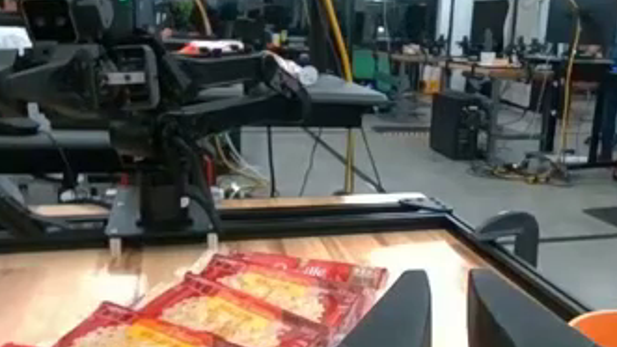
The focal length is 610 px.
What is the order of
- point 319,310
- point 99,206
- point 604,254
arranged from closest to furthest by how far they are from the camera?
point 319,310
point 99,206
point 604,254

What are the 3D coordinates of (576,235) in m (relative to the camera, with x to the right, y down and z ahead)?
(1.472, 0.342, 3.136)

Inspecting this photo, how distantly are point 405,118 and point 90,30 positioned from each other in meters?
5.295

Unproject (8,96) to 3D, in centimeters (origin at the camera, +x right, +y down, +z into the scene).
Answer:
(-23.7, -6.2, 52.5)

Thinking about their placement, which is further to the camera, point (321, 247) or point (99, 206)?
point (99, 206)

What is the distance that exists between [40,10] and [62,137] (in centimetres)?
48.5

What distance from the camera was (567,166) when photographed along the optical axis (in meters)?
4.400

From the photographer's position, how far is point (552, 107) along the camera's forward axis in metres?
4.445

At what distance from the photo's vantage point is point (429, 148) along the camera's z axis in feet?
16.980

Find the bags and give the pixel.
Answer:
[204,323]

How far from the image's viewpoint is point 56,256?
70.0cm

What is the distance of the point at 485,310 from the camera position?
0.284 feet

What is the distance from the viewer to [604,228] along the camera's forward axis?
329.4 cm

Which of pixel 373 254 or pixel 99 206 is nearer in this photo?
pixel 373 254

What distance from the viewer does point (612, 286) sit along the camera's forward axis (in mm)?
2519

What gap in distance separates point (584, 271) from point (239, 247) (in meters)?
2.406

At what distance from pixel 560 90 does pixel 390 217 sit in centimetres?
410.0

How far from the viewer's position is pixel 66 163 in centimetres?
102.9
